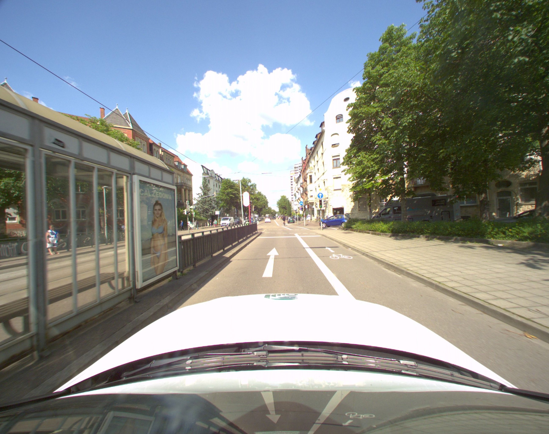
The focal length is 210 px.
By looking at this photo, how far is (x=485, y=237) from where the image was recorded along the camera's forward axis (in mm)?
7816

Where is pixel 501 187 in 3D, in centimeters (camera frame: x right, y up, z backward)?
(2202, 272, -2029)

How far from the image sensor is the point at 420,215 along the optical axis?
53.3ft

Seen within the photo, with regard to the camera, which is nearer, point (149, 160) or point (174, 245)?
point (149, 160)

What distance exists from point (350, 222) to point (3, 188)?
61.0 feet

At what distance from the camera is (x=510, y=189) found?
19658mm

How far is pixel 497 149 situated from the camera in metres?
10.0

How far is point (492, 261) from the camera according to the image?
5.32m

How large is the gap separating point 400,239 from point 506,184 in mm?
19608

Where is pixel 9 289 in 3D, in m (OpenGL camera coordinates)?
(-2.45, -0.66, -1.87)

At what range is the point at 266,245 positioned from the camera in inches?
422

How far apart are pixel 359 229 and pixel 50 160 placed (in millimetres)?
15931

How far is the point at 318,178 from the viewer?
41.8m

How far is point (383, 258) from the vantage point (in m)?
6.61

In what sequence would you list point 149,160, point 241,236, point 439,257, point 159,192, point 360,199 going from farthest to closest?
point 360,199, point 241,236, point 439,257, point 159,192, point 149,160

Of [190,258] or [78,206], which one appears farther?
[190,258]

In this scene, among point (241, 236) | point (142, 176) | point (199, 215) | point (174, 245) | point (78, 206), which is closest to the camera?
point (78, 206)

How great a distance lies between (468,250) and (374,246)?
296cm

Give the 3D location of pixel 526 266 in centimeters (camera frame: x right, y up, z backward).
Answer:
(573, -116, -475)

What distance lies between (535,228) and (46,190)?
11.9 m

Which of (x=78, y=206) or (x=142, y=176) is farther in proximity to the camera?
(x=142, y=176)

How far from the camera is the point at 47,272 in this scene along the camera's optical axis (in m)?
2.12

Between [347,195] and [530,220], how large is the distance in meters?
23.9
